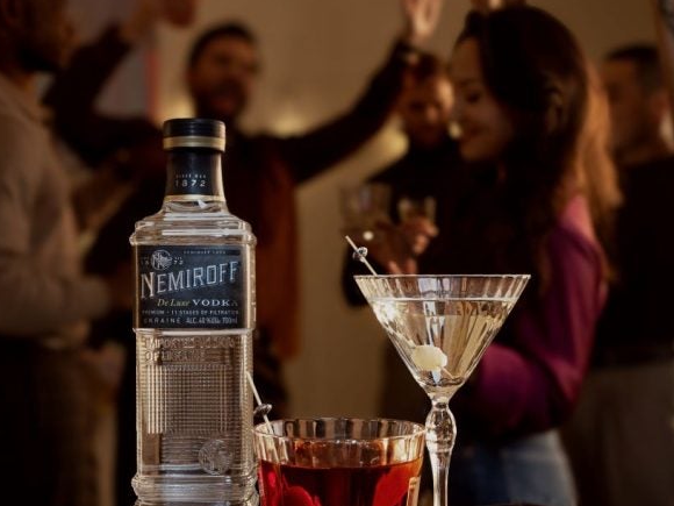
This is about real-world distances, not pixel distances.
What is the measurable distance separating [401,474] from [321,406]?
2.50m

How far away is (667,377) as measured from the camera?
2417 mm

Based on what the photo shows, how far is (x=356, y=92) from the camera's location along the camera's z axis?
3257 millimetres

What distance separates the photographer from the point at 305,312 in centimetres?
318

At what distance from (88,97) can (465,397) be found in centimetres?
153

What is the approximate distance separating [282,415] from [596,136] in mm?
1271

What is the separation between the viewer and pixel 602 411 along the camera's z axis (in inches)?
95.3

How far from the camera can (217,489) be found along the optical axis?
0.77 metres

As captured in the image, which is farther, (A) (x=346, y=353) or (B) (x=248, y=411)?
(A) (x=346, y=353)

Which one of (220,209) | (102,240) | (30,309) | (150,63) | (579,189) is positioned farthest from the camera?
(150,63)

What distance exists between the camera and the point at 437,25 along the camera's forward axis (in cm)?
306

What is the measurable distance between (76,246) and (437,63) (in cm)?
74

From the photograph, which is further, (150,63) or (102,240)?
(150,63)

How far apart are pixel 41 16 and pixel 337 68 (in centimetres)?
140

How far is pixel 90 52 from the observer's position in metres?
2.63

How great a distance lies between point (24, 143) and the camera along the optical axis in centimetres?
176

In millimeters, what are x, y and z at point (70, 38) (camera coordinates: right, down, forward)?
(-479, -383, 2073)

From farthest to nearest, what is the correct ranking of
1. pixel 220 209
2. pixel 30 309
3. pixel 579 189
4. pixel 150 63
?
1. pixel 150 63
2. pixel 30 309
3. pixel 579 189
4. pixel 220 209

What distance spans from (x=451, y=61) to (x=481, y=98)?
84 mm

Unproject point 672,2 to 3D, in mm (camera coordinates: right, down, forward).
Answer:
(473, -352, 1643)

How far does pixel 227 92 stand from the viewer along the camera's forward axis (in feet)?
9.25

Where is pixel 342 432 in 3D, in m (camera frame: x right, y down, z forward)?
(0.00, 0.11, 0.73)

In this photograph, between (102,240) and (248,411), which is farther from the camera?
(102,240)
